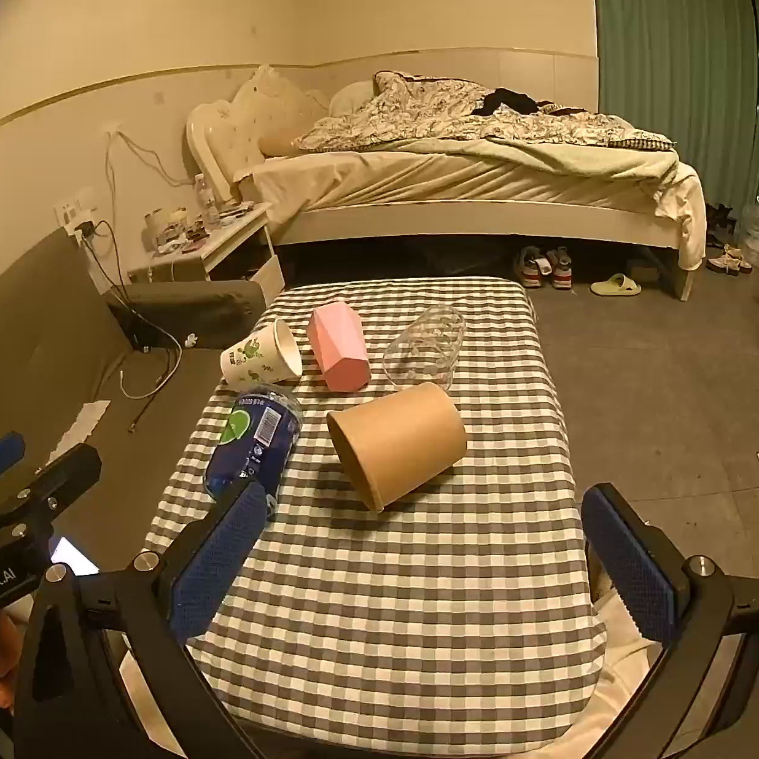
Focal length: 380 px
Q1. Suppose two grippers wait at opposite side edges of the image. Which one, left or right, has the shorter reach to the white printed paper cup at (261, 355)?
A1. Left.

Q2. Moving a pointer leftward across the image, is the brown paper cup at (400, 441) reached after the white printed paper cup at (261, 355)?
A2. No.

